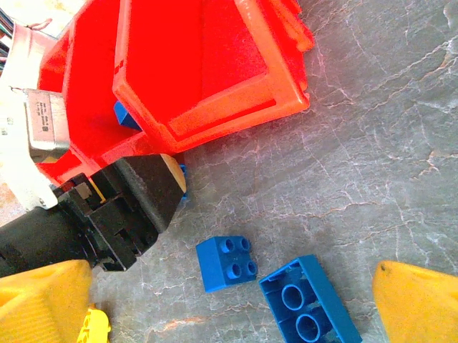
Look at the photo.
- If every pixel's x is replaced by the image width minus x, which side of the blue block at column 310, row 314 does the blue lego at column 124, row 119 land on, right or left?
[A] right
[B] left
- A
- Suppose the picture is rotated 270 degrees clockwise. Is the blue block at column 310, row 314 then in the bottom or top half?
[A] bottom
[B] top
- B
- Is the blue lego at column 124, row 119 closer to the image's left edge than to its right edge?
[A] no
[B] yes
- B
